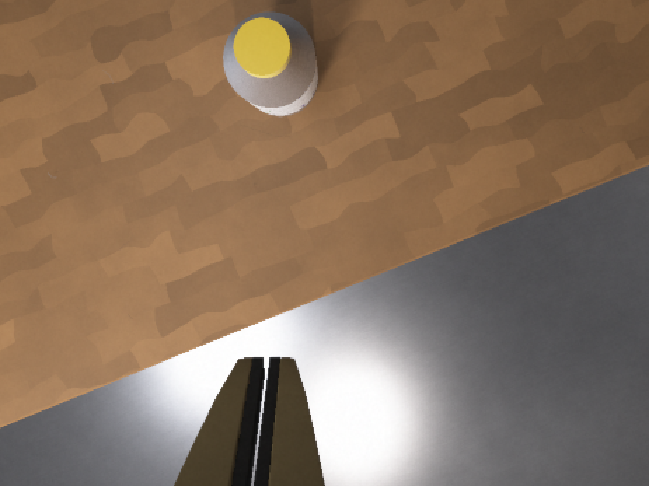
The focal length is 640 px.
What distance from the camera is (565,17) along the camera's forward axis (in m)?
0.468

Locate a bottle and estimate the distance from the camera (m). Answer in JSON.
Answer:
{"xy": [269, 62], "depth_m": 0.334}

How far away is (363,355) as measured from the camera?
1.482 m

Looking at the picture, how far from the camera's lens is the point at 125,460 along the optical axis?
151.9cm

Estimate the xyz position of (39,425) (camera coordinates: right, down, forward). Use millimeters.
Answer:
(-677, 433, 1509)

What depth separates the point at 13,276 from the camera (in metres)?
0.496

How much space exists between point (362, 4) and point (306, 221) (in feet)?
0.548

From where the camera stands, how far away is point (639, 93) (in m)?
0.475

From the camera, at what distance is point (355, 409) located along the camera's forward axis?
1.500 meters

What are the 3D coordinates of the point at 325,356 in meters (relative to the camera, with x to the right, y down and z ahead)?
(0.002, 0.261, 1.483)

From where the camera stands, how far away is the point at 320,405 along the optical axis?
1499 mm

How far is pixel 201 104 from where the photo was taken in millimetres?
477
